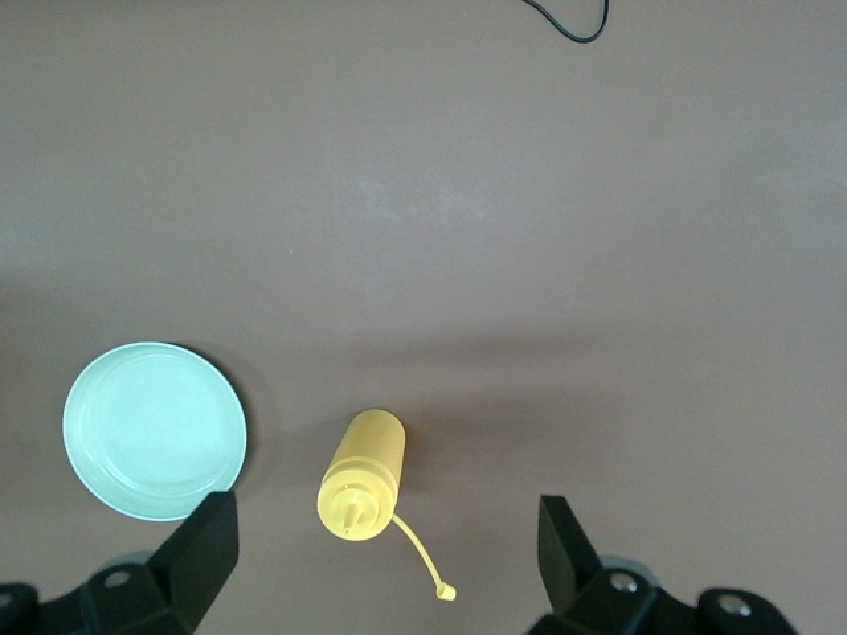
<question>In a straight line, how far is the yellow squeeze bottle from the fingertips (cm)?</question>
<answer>25 cm.</answer>
